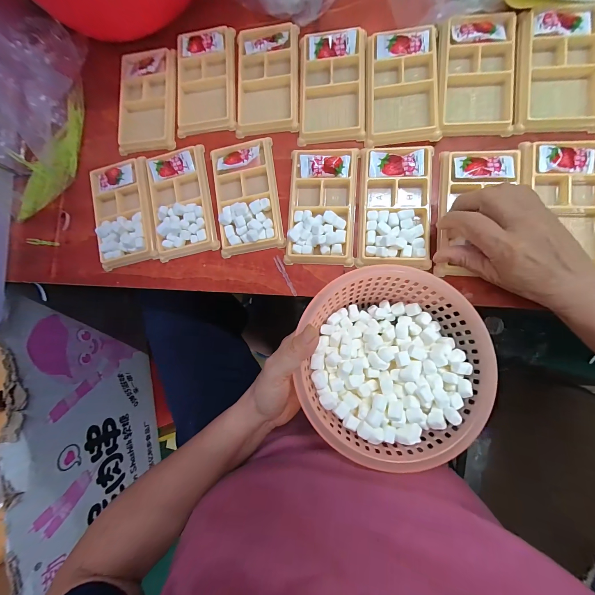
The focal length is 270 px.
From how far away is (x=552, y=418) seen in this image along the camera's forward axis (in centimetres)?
50.4

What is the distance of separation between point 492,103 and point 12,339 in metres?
0.688

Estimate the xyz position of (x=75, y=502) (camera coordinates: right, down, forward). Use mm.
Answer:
(-346, 319, 417)

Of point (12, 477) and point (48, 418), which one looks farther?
point (48, 418)

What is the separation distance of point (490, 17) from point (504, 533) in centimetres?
48.4

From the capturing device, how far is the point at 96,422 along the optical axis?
1.563ft

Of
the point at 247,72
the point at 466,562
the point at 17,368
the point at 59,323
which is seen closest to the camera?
the point at 466,562

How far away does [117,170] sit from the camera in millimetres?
346

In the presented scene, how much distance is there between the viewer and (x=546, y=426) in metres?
0.513

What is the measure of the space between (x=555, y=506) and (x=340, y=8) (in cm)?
81.8

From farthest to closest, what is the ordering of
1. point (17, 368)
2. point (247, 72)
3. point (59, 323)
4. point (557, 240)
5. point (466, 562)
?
point (59, 323) > point (17, 368) > point (247, 72) > point (557, 240) > point (466, 562)

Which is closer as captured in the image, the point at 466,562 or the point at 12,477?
the point at 466,562

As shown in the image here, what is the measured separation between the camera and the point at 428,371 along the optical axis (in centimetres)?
25.6

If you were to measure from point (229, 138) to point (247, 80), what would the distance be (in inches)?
2.80

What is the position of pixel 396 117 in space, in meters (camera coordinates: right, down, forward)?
(0.113, -0.207, 0.307)

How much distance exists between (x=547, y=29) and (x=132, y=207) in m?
0.520

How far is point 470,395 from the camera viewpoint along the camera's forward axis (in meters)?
0.236

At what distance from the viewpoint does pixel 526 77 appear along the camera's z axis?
0.286m

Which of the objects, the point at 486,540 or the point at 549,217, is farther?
the point at 549,217

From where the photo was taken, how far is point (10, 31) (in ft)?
1.116

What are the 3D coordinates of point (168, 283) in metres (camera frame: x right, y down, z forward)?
(-0.169, -0.018, 0.351)

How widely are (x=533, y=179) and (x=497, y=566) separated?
0.331 meters

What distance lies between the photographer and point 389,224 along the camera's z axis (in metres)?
0.298
